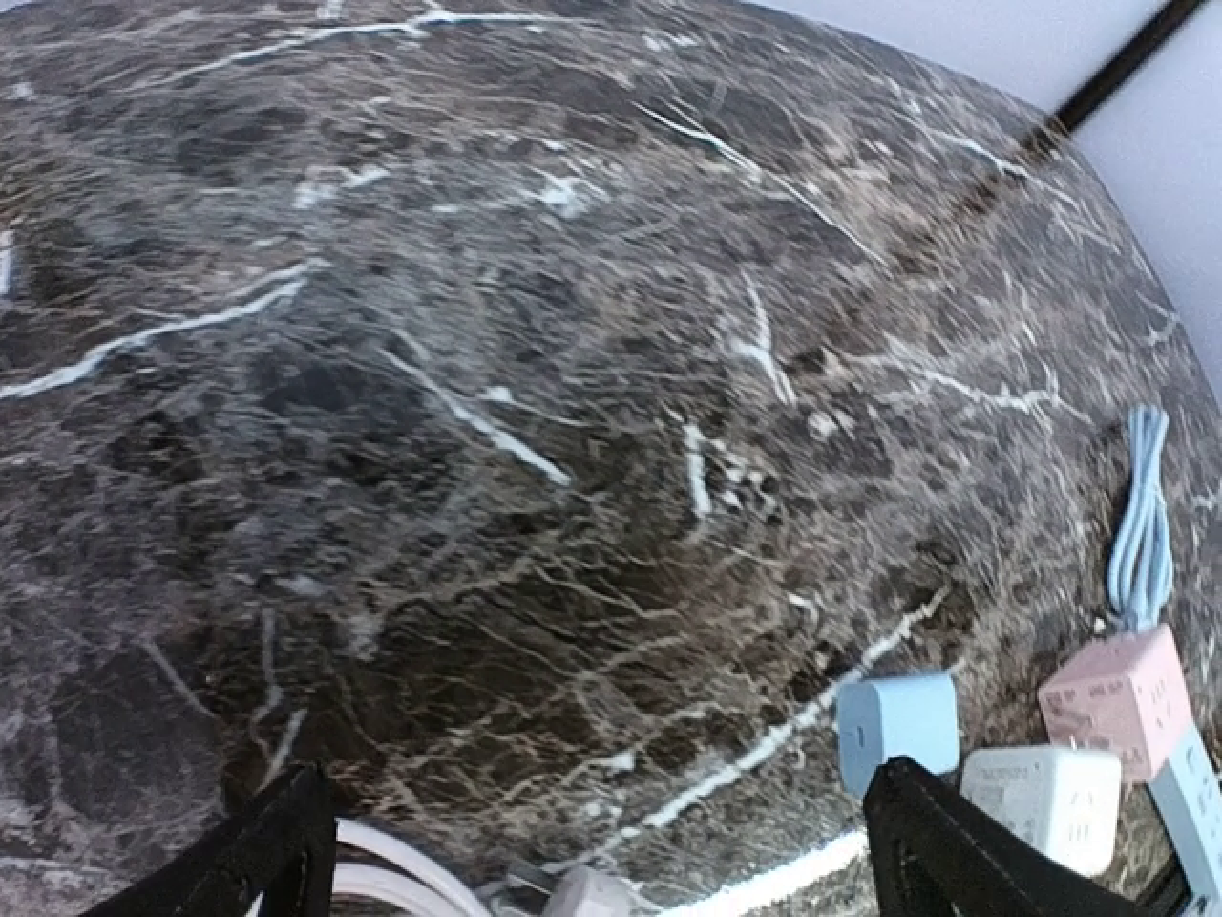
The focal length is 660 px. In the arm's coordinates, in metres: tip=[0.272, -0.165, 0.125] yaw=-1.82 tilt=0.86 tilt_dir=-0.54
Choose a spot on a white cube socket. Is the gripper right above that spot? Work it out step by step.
White cube socket: at (1054, 793)
Going straight down, the gripper lands at: (495, 763)
Error right in the image ≈ 0.200 m
Error up in the image ≈ -0.034 m
Image right, in the arm's axes = (cos(yaw), sin(yaw)) = (cos(-1.82), sin(-1.82)) = (-0.247, -0.969)
Image up, in the arm's axes = (-sin(yaw), cos(yaw)) = (0.969, -0.247)
Move = error right × image right + error up × image up = 0.200 × (-0.247, -0.969) + (-0.034) × (0.969, -0.247) = (-0.082, -0.185) m
Goal = tip + move = (0.272, -0.165) + (-0.082, -0.185) = (0.190, -0.350) m
Length of the move = √((-0.082)² + (-0.185)²) = 0.202 m
Lined up (within 0.02 m)? 0.202 ≥ 0.02, so no
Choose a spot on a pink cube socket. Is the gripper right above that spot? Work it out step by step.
Pink cube socket: at (1117, 698)
Going straight down, the gripper lands at: (495, 763)
Error right in the image ≈ 0.269 m
Error up in the image ≈ -0.004 m
Image right, in the arm's axes = (cos(yaw), sin(yaw)) = (cos(-1.82), sin(-1.82)) = (-0.247, -0.969)
Image up, in the arm's axes = (-sin(yaw), cos(yaw)) = (0.969, -0.247)
Move = error right × image right + error up × image up = 0.269 × (-0.247, -0.969) + (-0.004) × (0.969, -0.247) = (-0.070, -0.260) m
Goal = tip + move = (0.272, -0.165) + (-0.070, -0.260) = (0.202, -0.425) m
Length of the move = √((-0.070)² + (-0.260)²) = 0.269 m
Lined up (within 0.02 m)? 0.269 ≥ 0.02, so no
